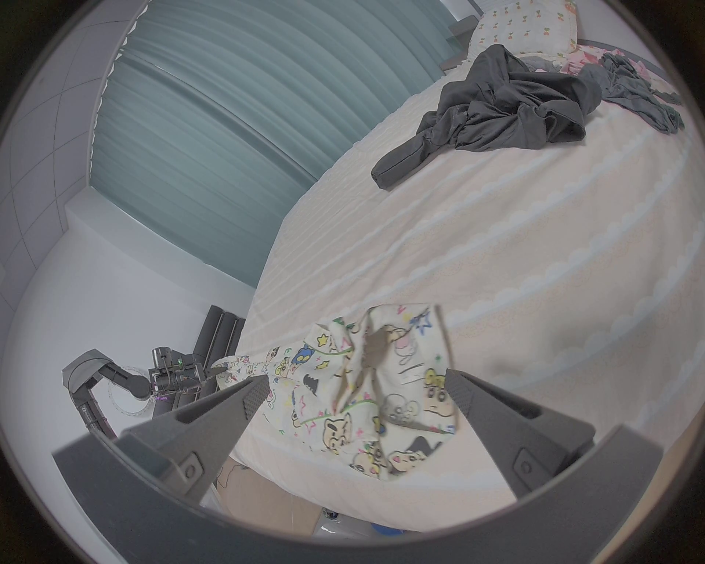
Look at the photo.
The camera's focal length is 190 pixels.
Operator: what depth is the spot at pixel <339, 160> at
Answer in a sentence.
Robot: That's 107.2 centimetres.
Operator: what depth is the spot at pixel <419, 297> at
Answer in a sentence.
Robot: That's 22.9 centimetres.
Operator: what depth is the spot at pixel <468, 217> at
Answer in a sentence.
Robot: That's 22.3 centimetres.
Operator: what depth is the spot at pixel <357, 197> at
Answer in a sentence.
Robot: That's 53.2 centimetres.
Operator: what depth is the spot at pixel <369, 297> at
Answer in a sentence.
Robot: That's 29.5 centimetres.
